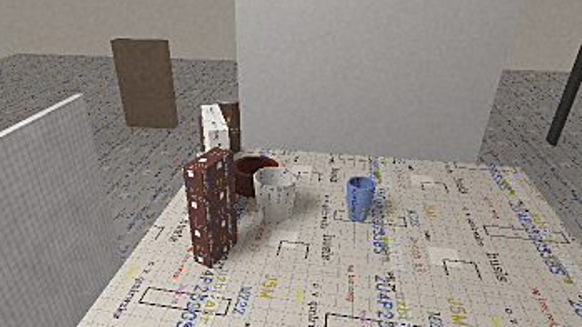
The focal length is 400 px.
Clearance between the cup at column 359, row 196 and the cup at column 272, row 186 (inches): 3.5 inches
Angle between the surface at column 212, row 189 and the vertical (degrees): 0 degrees
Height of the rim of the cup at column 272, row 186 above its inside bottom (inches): 3.1 inches
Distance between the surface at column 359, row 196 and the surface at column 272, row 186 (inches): 6.5 inches
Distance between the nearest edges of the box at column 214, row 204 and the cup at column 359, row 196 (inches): 8.2 inches
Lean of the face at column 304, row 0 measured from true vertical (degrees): 0 degrees
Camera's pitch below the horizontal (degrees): 26 degrees
